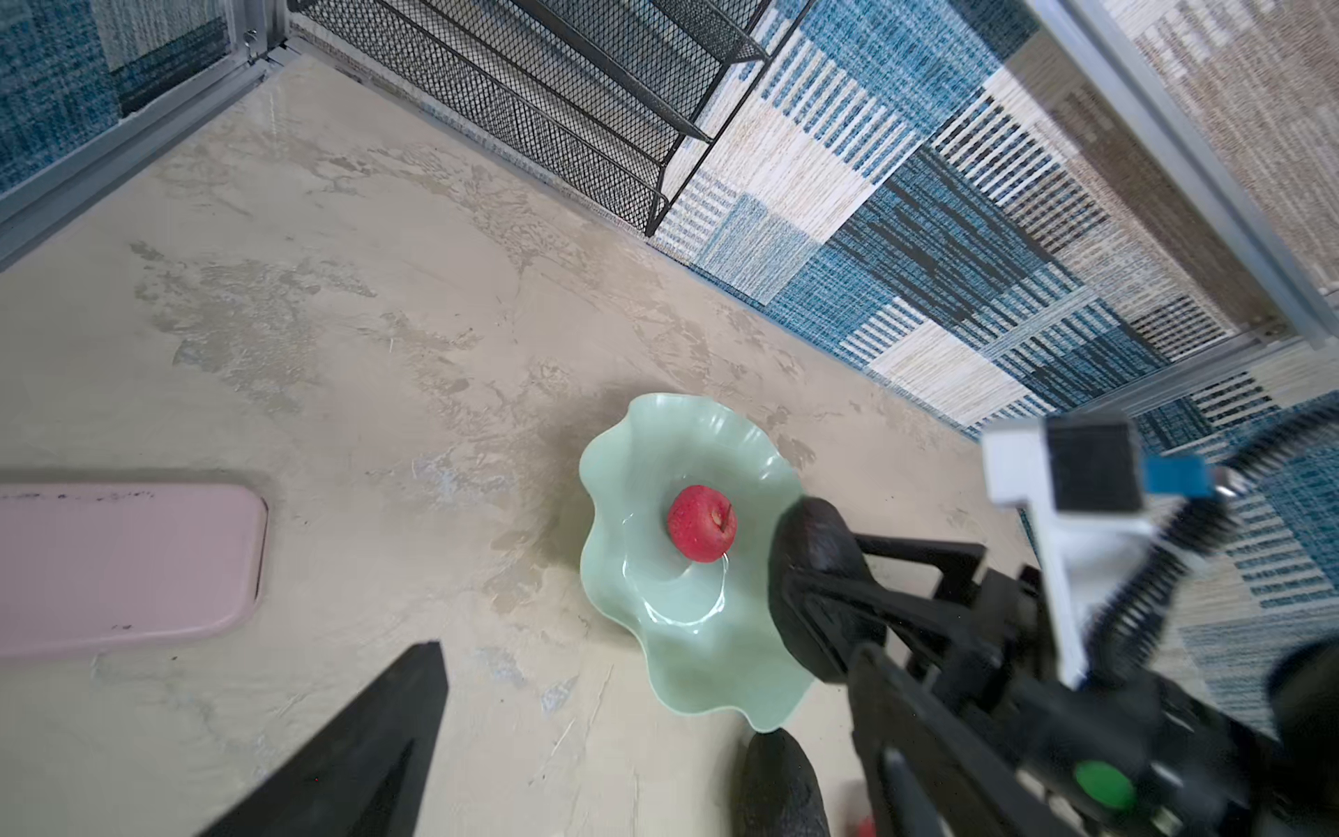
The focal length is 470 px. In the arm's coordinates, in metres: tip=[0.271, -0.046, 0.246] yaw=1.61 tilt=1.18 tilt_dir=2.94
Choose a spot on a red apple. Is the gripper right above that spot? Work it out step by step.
Red apple: at (704, 524)
Going straight down, the gripper lands at: (425, 750)
Offset right in the picture ≈ 0.157 m
Offset up in the picture ≈ 0.133 m
Picture right, in the arm's axes = (cos(yaw), sin(yaw)) = (cos(1.61), sin(1.61)) = (-0.039, 0.999)
Picture up, in the arm's axes = (-sin(yaw), cos(yaw)) = (-0.999, -0.039)
Move = offset right × picture right + offset up × picture up = 0.157 × (-0.039, 0.999) + 0.133 × (-0.999, -0.039) = (-0.139, 0.152) m
Goal = tip + move = (0.271, -0.046) + (-0.139, 0.152) = (0.132, 0.106) m
Distance to move = √((-0.139)² + 0.152²) = 0.206 m
Lined up (within 0.02 m)? 0.206 ≥ 0.02, so no
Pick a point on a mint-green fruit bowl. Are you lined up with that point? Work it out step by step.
Mint-green fruit bowl: at (690, 608)
Going straight down, the gripper lands at: (425, 750)
Offset right in the picture ≈ 0.175 m
Offset up in the picture ≈ 0.088 m
Picture right, in the arm's axes = (cos(yaw), sin(yaw)) = (cos(1.61), sin(1.61)) = (-0.039, 0.999)
Picture up, in the arm's axes = (-sin(yaw), cos(yaw)) = (-0.999, -0.039)
Move = offset right × picture right + offset up × picture up = 0.175 × (-0.039, 0.999) + 0.088 × (-0.999, -0.039) = (-0.095, 0.171) m
Goal = tip + move = (0.271, -0.046) + (-0.095, 0.171) = (0.176, 0.125) m
Distance to move = √((-0.095)² + 0.171²) = 0.196 m
Lined up (within 0.02 m)? 0.196 ≥ 0.02, so no
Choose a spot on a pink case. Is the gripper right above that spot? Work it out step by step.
Pink case: at (127, 565)
Going straight down, the gripper lands at: (425, 750)
Offset right in the picture ≈ -0.147 m
Offset up in the picture ≈ 0.060 m
Picture right, in the arm's axes = (cos(yaw), sin(yaw)) = (cos(1.61), sin(1.61)) = (-0.039, 0.999)
Picture up, in the arm's axes = (-sin(yaw), cos(yaw)) = (-0.999, -0.039)
Move = offset right × picture right + offset up × picture up = -0.147 × (-0.039, 0.999) + 0.060 × (-0.999, -0.039) = (-0.054, -0.149) m
Goal = tip + move = (0.271, -0.046) + (-0.054, -0.149) = (0.217, -0.195) m
Distance to move = √((-0.054)² + (-0.149)²) = 0.158 m
Lined up (within 0.02 m)? 0.158 ≥ 0.02, so no
